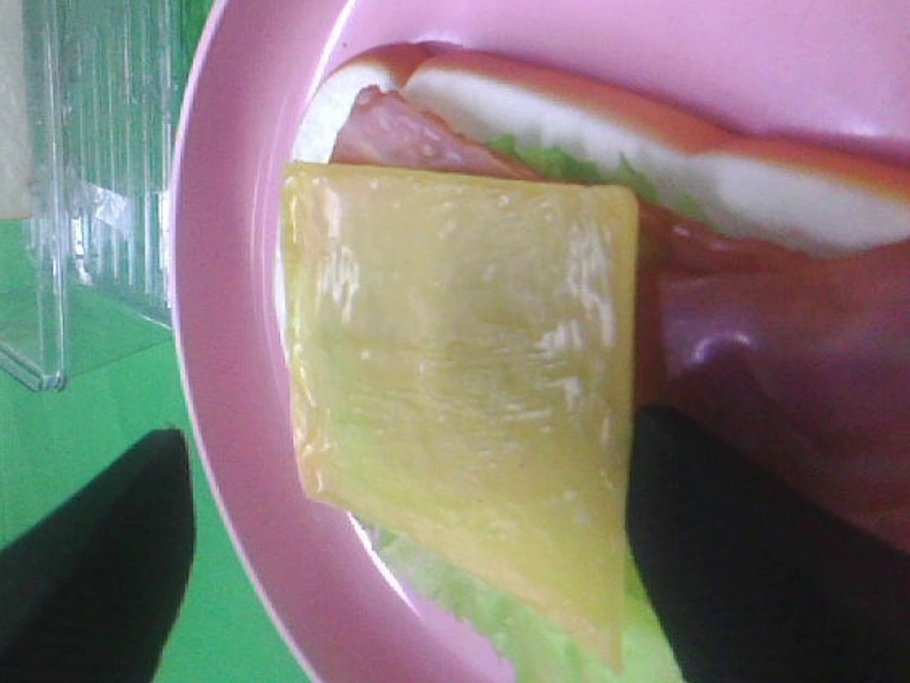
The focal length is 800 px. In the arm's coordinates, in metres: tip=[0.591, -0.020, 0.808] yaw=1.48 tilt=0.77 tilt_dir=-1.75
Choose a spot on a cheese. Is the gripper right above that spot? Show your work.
Cheese: pixel (459, 377)
Spot straight below the gripper: (494, 417)
Gap right in the picture ≈ -0.007 m
Gap up in the picture ≈ 0.004 m
Picture right, in the arm's axes = (cos(yaw), sin(yaw)) = (cos(1.48), sin(1.48)) = (0.091, 0.996)
Picture up, in the arm's axes = (-sin(yaw), cos(yaw)) = (-0.996, 0.091)
Move = gap right * picture right + gap up * picture up = -0.007 * (0.091, 0.996) + 0.004 * (-0.996, 0.091) = (-0.005, -0.007) m
New position = tip + move = (0.591, -0.020) + (-0.005, -0.007) = (0.586, -0.027) m
Distance to move = sqrt((-0.005)^2 + (-0.007)^2) = 0.009 m
Lined up (within 0.02 m)? 0.009 < 0.02, so yes
